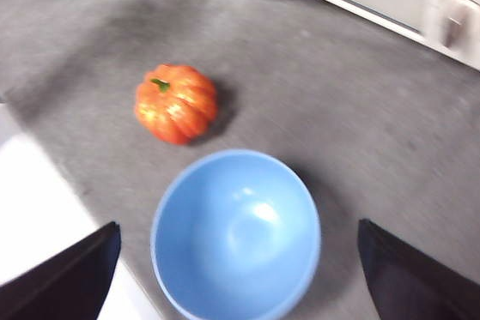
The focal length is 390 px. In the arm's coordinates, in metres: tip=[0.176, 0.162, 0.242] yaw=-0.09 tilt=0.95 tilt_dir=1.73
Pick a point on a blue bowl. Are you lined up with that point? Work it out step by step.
Blue bowl: at (236, 233)
Spot straight below the gripper: (327, 317)
Gap right in the image ≈ -0.073 m
Gap up in the image ≈ 0.070 m
Image right, in the arm's axes = (cos(yaw), sin(yaw)) = (cos(-0.09), sin(-0.09)) = (0.996, -0.090)
Image up, in the arm's axes = (-sin(yaw), cos(yaw)) = (0.090, 0.996)
Move = gap right * image right + gap up * image up = -0.073 * (0.996, -0.090) + 0.070 * (0.090, 0.996) = (-0.066, 0.076) m
Target = tip + move = (0.176, 0.162) + (-0.066, 0.076) = (0.110, 0.238) m
Distance to move = sqrt((-0.066)^2 + 0.076^2) = 0.101 m
Lined up (within 0.02 m)? 0.101 >= 0.02, so no
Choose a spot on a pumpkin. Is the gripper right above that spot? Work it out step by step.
Pumpkin: at (175, 105)
Spot straight below the gripper: (327, 317)
Gap right in the image ≈ -0.119 m
Gap up in the image ≈ 0.185 m
Image right, in the arm's axes = (cos(yaw), sin(yaw)) = (cos(-0.09), sin(-0.09)) = (0.996, -0.090)
Image up, in the arm's axes = (-sin(yaw), cos(yaw)) = (0.090, 0.996)
Move = gap right * image right + gap up * image up = -0.119 * (0.996, -0.090) + 0.185 * (0.090, 0.996) = (-0.102, 0.195) m
Target = tip + move = (0.176, 0.162) + (-0.102, 0.195) = (0.074, 0.357) m
Distance to move = sqrt((-0.102)^2 + 0.195^2) = 0.220 m
Lined up (within 0.02 m)? 0.220 >= 0.02, so no
